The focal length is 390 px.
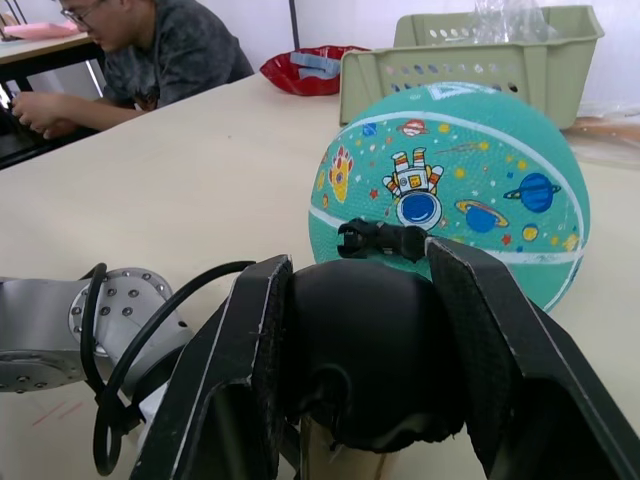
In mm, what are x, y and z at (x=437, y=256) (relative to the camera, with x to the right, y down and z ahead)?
(26, 4, 85)

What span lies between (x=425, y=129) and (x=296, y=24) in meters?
0.928

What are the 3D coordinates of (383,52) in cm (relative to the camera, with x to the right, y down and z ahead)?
(8.6, -24.4, 51.5)

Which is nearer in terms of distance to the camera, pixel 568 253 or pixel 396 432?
pixel 396 432

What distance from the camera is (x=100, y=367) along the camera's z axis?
0.701 feet

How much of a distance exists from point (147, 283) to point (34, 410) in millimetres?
140

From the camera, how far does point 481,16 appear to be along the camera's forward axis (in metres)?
0.595

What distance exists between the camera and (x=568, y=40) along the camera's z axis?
16.60 inches

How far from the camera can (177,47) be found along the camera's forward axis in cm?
102.2

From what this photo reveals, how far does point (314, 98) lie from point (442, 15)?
0.867ft

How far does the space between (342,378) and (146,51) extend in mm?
1314

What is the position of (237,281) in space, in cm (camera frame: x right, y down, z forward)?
(-1.5, 0.8, 7.4)

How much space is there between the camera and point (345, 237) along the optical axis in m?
0.192

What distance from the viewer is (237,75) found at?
1.125 m

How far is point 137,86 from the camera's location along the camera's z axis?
121.7 cm

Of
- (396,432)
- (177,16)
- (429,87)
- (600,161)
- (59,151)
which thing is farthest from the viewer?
(177,16)

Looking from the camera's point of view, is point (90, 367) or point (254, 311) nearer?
point (254, 311)

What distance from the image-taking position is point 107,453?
204 mm

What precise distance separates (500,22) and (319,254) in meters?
0.486

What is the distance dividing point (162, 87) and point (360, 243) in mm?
1051

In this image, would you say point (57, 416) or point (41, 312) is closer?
point (41, 312)

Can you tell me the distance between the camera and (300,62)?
0.816 m

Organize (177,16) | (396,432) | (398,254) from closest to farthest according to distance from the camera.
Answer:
1. (396,432)
2. (398,254)
3. (177,16)
